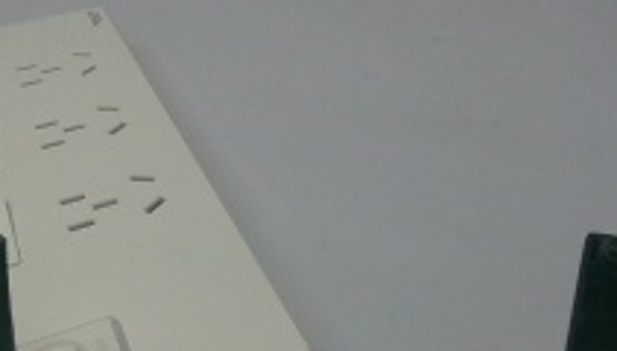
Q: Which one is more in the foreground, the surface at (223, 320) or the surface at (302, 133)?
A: surface at (223, 320)
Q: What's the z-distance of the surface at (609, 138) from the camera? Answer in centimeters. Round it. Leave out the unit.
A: 28
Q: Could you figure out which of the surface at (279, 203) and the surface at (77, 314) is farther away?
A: surface at (279, 203)
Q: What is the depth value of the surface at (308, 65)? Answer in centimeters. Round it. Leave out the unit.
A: 31
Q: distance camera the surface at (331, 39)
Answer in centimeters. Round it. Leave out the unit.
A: 34
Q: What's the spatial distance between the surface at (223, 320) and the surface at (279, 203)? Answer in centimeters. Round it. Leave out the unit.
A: 8
